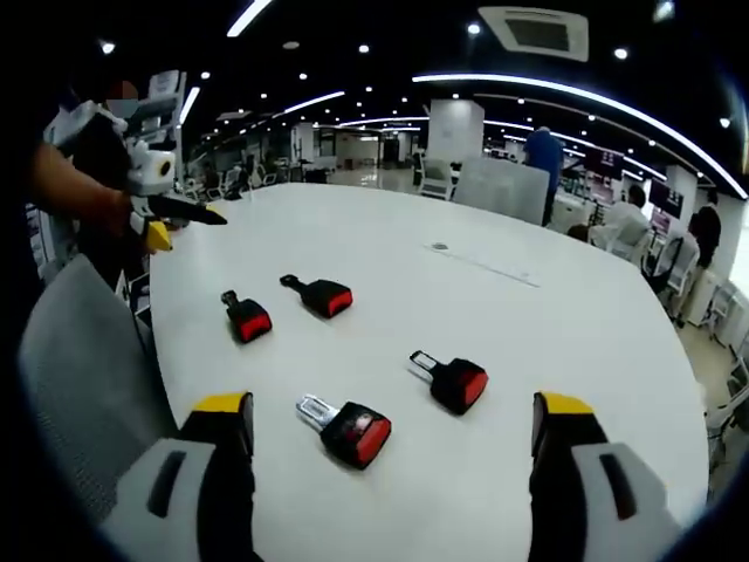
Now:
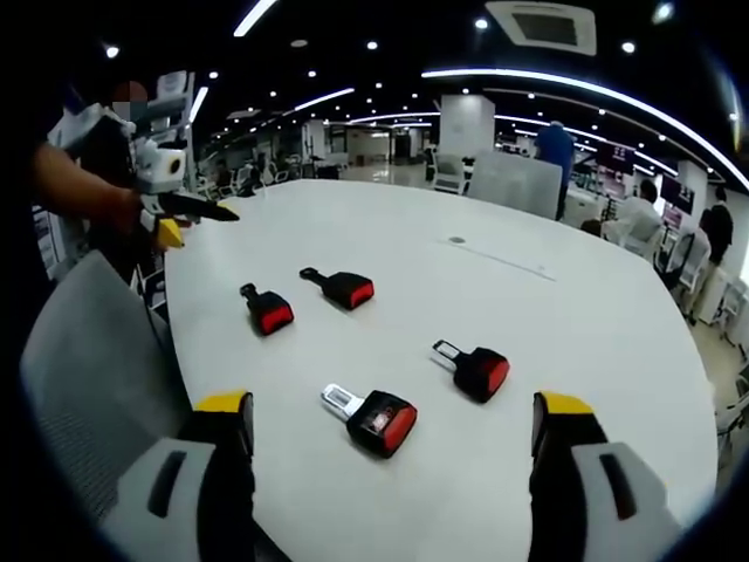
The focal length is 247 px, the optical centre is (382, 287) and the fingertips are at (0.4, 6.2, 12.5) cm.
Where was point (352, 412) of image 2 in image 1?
[327, 423]
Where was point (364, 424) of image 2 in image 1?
[338, 435]
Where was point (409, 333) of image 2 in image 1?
[387, 341]
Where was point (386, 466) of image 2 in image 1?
[362, 477]
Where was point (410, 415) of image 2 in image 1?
[384, 427]
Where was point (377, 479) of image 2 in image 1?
[353, 489]
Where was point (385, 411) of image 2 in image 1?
[359, 423]
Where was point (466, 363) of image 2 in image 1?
[443, 374]
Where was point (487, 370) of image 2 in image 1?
[465, 382]
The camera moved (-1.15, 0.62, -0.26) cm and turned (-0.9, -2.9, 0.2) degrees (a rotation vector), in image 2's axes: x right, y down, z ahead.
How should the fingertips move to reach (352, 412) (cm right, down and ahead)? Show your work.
Match in image 1: (327, 423)
Lens distortion: too large to triangulate
Depth by eye ~ 20.5 cm
Right of the camera ~ -2.8 cm
Down from the camera ~ 11.5 cm
From the fingertips = (right, down, depth) - fingertips = (-2.8, 11.5, 20.5) - (0.4, 6.2, 12.5) = (-3.2, 5.3, 8.0) cm
Would closing now pinch that exact spot? no
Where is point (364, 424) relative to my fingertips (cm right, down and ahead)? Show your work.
Match in image 1: (338, 435)
Lens distortion: too large to triangulate
Depth by eye ~ 17.3 cm
Right of the camera ~ -1.5 cm
Down from the camera ~ 10.8 cm
From the fingertips = (right, down, depth) - fingertips = (-1.5, 10.8, 17.3) - (0.4, 6.2, 12.5) = (-1.9, 4.6, 4.8) cm
Would closing now pinch that exact spot? no
